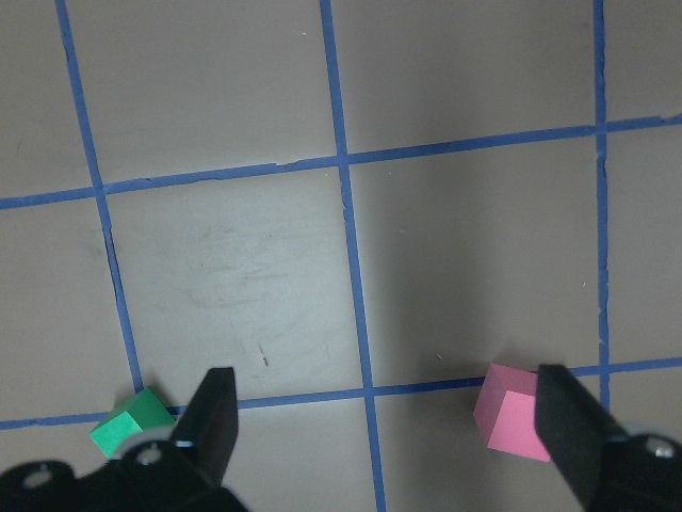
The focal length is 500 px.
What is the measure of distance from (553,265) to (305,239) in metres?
0.241

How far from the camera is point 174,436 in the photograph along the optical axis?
0.357 feet

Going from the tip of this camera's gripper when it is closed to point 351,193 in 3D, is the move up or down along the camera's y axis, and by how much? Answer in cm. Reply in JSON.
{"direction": "up", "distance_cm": 9.6}

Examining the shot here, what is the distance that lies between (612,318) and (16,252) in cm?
59.4

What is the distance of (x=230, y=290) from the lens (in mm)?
496

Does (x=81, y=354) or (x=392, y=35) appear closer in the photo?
(x=392, y=35)

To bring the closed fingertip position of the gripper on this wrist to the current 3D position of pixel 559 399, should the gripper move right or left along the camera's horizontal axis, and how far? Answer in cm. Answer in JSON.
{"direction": "right", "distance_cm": 4.2}

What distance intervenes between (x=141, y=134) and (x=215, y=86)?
85mm

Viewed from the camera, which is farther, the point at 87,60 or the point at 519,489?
the point at 519,489

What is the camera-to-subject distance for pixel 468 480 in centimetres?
53.0

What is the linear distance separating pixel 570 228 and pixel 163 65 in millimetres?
409

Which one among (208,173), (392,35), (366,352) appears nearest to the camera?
(392,35)

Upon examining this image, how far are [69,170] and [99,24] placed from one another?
5.40 inches

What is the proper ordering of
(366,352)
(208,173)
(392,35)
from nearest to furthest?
(392,35), (208,173), (366,352)

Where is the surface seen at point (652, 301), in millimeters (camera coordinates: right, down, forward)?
(296, 46, 485)

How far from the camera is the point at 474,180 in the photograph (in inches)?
18.41

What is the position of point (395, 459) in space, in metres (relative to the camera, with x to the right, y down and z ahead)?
(0.049, 0.217, 0.527)

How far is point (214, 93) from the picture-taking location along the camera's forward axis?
0.459m

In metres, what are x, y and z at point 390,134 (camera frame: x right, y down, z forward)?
(0.038, -0.110, 0.461)

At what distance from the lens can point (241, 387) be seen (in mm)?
517

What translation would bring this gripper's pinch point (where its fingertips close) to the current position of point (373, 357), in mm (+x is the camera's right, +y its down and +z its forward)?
(13, 66, 347)

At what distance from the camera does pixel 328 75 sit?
453 mm

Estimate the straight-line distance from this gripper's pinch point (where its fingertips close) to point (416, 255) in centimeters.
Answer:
33.1

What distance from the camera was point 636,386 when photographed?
0.503 m

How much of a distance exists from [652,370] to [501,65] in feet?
1.103

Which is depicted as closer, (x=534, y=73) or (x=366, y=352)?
(x=534, y=73)

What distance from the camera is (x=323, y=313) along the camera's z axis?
498mm
